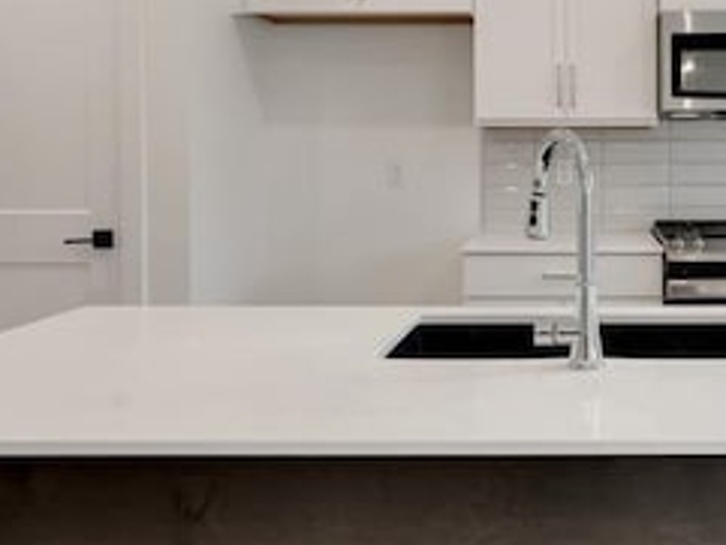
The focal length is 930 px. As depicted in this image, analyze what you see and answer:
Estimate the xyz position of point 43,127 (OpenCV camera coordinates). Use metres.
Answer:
(-1.11, -0.55, 3.74)

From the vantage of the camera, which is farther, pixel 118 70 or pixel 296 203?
pixel 296 203

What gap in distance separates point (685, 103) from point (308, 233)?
1757mm

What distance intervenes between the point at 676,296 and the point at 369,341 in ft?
5.85

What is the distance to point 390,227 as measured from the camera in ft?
13.8

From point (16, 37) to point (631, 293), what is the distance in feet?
7.99

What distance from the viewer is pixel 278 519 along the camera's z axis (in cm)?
155

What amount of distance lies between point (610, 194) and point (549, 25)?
0.80m

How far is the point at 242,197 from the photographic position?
407cm

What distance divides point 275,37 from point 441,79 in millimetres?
742

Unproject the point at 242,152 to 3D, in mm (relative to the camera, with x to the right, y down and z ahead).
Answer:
(-466, -513, 4059)

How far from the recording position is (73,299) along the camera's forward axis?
12.5 ft

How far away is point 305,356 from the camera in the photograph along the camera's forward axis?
1.81 meters

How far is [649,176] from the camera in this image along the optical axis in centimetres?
385

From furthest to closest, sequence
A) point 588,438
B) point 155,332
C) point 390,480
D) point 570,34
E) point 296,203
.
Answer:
point 296,203 > point 570,34 > point 155,332 > point 390,480 > point 588,438

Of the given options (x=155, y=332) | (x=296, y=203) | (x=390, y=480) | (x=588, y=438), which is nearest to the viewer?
(x=588, y=438)

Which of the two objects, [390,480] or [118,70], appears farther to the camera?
[118,70]

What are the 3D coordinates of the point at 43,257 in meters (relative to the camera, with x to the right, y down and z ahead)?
(-1.11, -0.08, 3.80)

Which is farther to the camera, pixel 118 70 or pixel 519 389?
pixel 118 70

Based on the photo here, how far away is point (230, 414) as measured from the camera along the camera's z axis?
57.3 inches

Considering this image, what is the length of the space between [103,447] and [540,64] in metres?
2.67

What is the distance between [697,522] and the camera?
55.2 inches

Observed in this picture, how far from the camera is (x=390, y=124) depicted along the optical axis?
13.6ft
